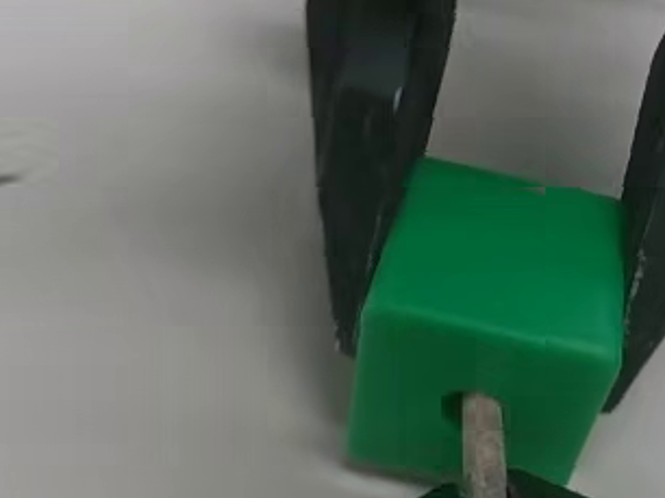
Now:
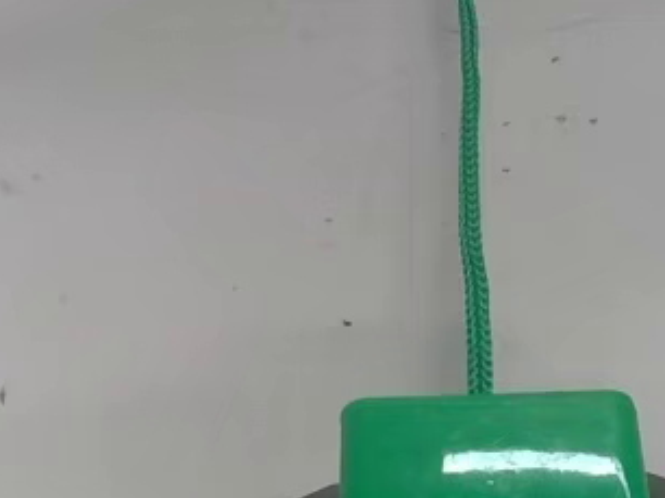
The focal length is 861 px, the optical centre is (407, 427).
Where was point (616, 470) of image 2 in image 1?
moved
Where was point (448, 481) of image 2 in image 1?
moved
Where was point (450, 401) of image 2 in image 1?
moved
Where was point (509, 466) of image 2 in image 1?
moved
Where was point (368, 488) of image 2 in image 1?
moved
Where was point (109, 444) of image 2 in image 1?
out of view
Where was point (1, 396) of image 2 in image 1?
out of view
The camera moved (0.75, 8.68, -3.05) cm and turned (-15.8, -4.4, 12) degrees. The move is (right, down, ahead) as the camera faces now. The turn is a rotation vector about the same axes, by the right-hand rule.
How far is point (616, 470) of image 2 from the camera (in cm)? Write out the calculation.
Match in image 1: it moved, so can't triangulate
Depth ≈ 7.8 cm
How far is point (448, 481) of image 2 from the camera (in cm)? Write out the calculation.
Match in image 1: it moved, so can't triangulate
Depth ≈ 7.8 cm
